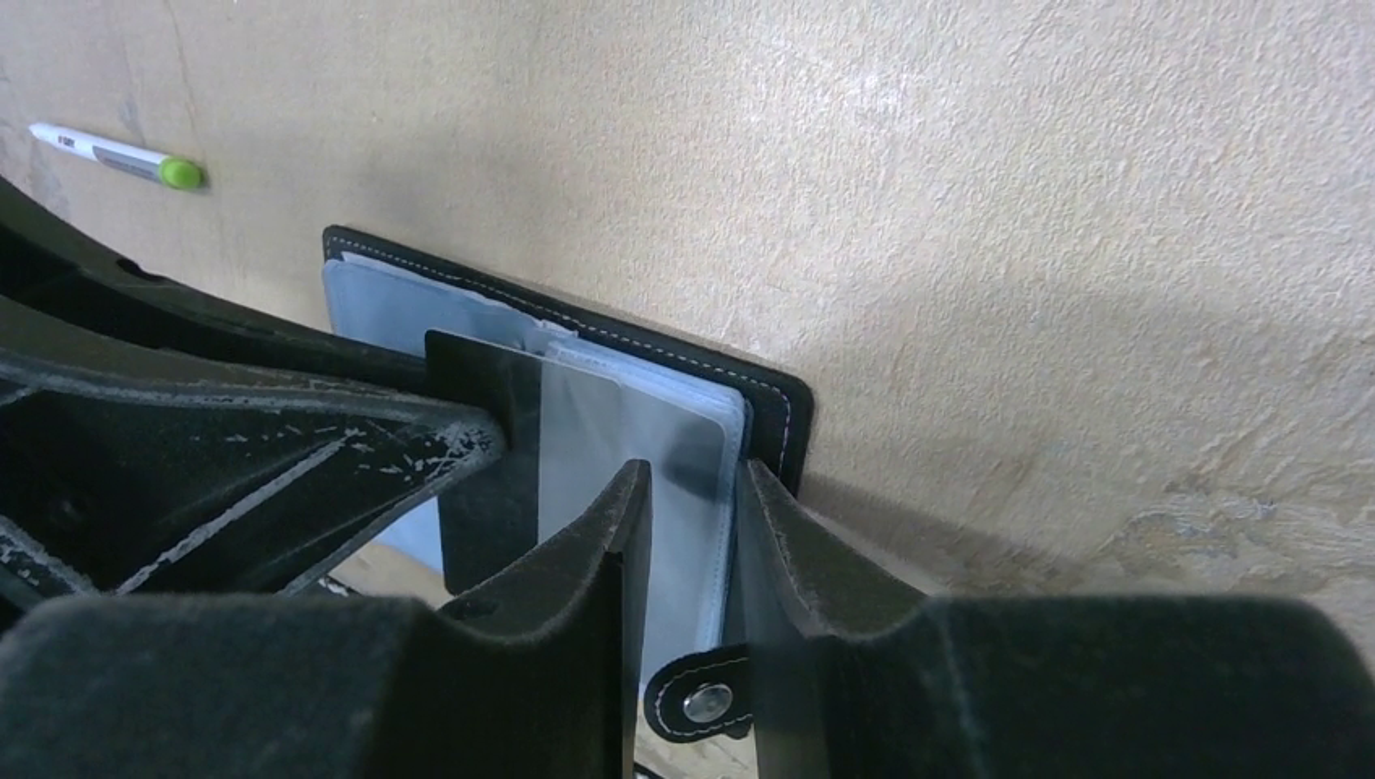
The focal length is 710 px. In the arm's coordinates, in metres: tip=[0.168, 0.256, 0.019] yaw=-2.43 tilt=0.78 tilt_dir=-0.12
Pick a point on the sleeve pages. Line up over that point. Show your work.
Sleeve pages: pixel (681, 414)
Going straight down, the gripper lands at: (702, 466)
Gap right in the picture: about -0.005 m
Gap up in the picture: about 0.011 m
Picture right, in the arm's axes = (cos(yaw), sin(yaw)) = (cos(-2.43), sin(-2.43)) = (-0.757, -0.653)
Picture up, in the arm's axes = (-sin(yaw), cos(yaw)) = (0.653, -0.757)
Move = gap right * picture right + gap up * picture up = -0.005 * (-0.757, -0.653) + 0.011 * (0.653, -0.757) = (0.011, -0.005) m
Target = tip + move = (0.168, 0.256) + (0.011, -0.005) = (0.179, 0.251) m
Length of the move = sqrt(0.011^2 + (-0.005)^2) = 0.012 m
Already lined up (within 0.02 m)? 0.012 < 0.02, so yes
